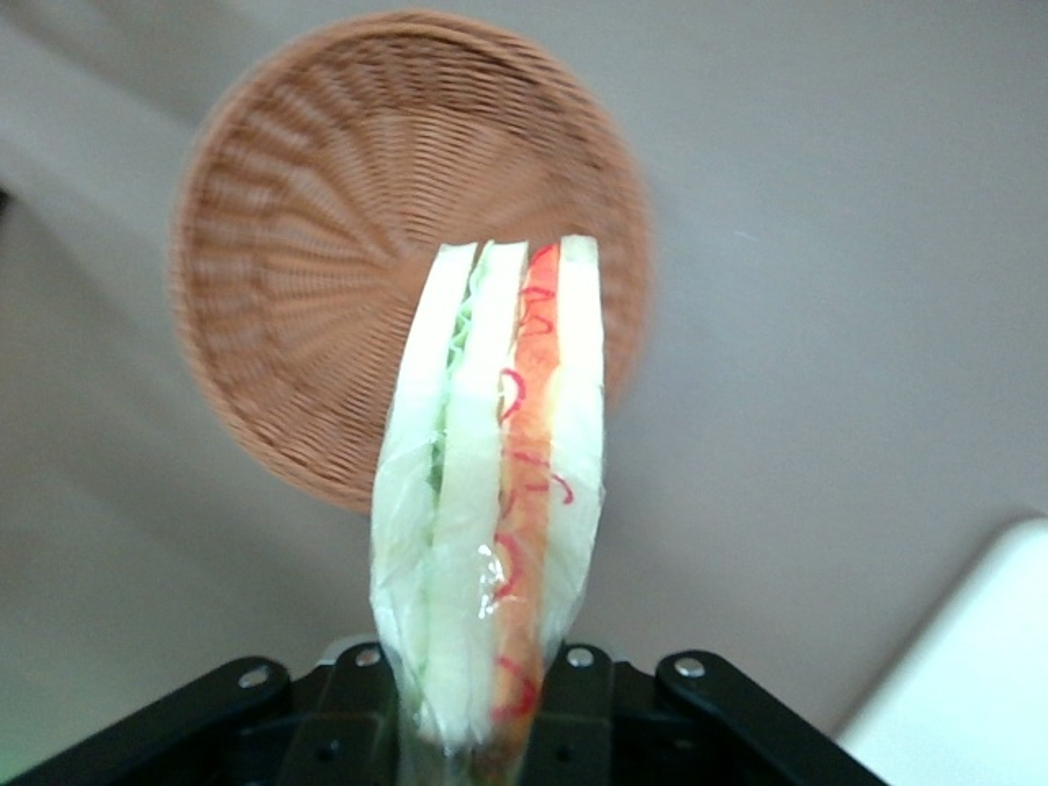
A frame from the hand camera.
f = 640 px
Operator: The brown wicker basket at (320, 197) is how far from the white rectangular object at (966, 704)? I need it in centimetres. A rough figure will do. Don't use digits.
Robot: Fifty-four centimetres
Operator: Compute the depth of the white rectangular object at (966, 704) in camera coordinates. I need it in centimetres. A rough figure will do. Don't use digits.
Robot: Forty-one centimetres
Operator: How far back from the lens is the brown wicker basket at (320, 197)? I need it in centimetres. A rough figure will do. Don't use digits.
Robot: Forty-two centimetres
